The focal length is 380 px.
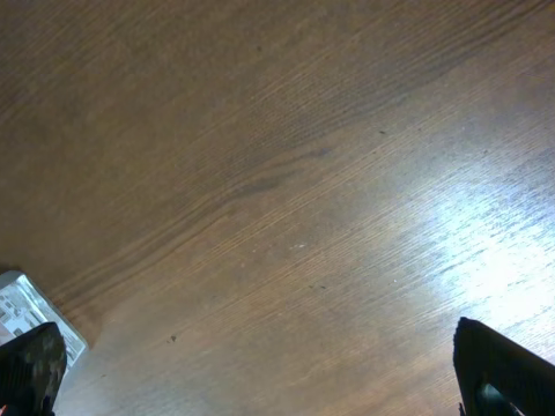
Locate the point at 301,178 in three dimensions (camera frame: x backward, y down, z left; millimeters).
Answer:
(-328, -26, -20)

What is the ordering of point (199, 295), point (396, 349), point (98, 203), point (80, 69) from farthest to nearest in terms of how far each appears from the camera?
point (396, 349), point (199, 295), point (98, 203), point (80, 69)

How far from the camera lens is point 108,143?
312mm

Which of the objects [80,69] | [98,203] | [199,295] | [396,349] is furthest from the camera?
[396,349]

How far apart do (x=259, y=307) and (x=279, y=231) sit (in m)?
0.078

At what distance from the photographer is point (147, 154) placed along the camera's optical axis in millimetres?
316

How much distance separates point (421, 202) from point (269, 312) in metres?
0.169

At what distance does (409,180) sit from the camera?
33.3 centimetres

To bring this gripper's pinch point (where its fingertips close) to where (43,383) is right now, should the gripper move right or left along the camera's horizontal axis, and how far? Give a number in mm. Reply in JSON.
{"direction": "left", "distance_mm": 40}

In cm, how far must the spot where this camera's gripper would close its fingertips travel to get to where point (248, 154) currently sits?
24.1

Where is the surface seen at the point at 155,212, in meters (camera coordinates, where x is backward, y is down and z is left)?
(-0.329, 0.004, 0.110)

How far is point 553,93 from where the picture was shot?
0.321m

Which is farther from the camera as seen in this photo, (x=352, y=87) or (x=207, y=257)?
(x=207, y=257)

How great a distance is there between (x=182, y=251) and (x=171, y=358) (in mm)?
115

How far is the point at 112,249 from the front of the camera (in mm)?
335

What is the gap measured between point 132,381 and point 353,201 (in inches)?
11.18

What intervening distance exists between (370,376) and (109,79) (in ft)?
1.205

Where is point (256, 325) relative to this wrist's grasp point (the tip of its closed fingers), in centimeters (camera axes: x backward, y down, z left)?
(-26.6, 7.8, 1.3)

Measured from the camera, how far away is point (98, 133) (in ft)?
1.016

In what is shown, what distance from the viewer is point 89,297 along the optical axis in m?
0.346

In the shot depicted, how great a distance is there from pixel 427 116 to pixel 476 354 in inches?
10.74

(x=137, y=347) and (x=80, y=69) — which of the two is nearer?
(x=80, y=69)

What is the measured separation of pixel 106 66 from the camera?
0.297 metres

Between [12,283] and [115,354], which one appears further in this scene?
[115,354]

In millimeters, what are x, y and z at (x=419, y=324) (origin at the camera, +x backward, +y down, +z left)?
(-367, 110, -133)

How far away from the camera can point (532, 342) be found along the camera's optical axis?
1.237 ft

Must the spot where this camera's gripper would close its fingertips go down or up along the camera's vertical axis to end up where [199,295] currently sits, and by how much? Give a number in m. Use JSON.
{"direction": "down", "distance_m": 0.048}
